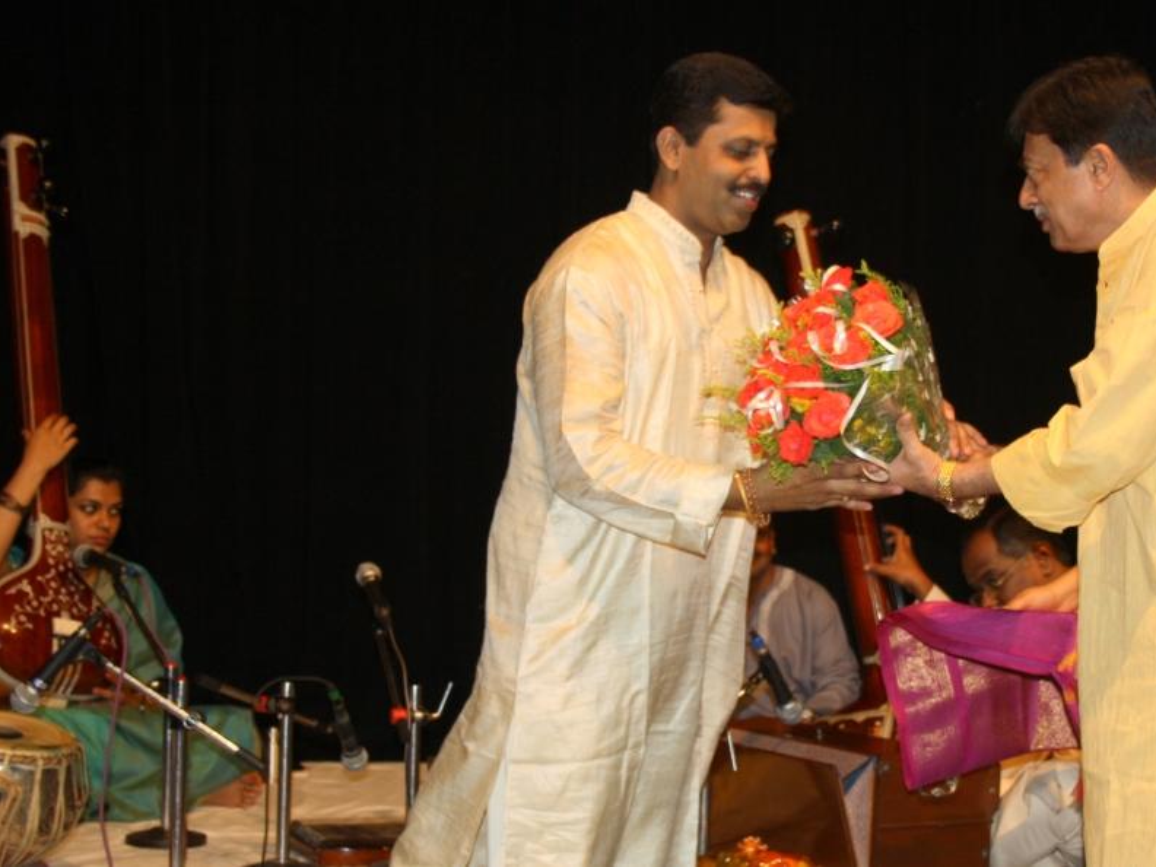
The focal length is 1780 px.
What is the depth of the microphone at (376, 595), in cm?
454.7
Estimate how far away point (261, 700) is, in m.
4.508
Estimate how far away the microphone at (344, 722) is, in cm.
452.7
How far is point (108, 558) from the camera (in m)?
4.574
